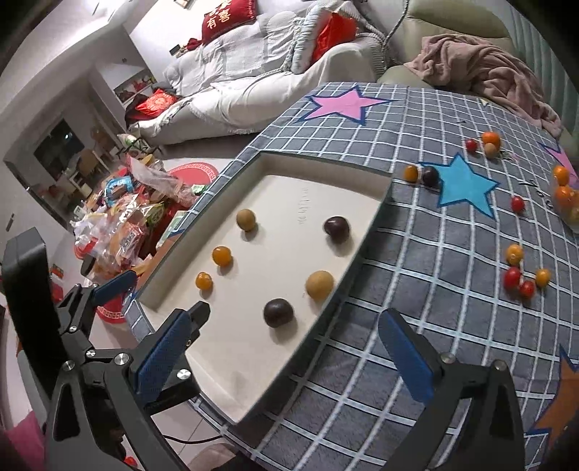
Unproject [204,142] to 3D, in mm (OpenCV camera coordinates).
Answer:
(-773, -1027, 1899)

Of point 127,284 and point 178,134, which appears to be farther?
point 178,134

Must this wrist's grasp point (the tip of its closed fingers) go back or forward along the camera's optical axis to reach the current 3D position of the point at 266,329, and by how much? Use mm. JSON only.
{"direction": "forward", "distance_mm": 76}

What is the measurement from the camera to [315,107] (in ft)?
1.46

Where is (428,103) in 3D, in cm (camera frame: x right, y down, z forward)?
(32.6, -32.4, 34.3)

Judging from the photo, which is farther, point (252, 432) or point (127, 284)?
point (127, 284)

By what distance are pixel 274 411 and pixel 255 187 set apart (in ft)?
0.97

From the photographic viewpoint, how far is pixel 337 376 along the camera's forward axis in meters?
0.16

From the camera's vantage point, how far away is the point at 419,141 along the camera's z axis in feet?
0.93

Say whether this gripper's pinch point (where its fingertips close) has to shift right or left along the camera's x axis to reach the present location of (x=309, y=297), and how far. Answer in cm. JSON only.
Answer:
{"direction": "right", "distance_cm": 2.3}

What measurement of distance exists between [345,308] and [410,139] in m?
0.30

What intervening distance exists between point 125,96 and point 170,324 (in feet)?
16.40

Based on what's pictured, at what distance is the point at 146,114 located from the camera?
1806mm

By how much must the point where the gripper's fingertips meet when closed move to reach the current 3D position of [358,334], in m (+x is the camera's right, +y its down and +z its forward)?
(0.064, 0.039, 0.049)

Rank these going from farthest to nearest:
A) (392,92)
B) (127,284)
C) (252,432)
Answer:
1. (392,92)
2. (127,284)
3. (252,432)

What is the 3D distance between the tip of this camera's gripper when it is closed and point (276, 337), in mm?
84

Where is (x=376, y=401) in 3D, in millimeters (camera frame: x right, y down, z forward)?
(77, 127, 140)

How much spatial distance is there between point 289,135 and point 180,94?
99.27 inches

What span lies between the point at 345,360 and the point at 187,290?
0.669 feet

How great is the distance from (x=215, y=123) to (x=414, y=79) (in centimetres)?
132.1

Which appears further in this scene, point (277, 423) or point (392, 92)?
point (392, 92)

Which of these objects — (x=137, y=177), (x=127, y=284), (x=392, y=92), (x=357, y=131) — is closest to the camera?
(x=127, y=284)

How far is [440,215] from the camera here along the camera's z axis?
0.21 m

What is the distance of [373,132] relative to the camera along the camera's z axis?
1.071 feet

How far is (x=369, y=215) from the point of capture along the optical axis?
0.24 metres

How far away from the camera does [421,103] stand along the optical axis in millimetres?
350

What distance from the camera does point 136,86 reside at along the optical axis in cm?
279.0
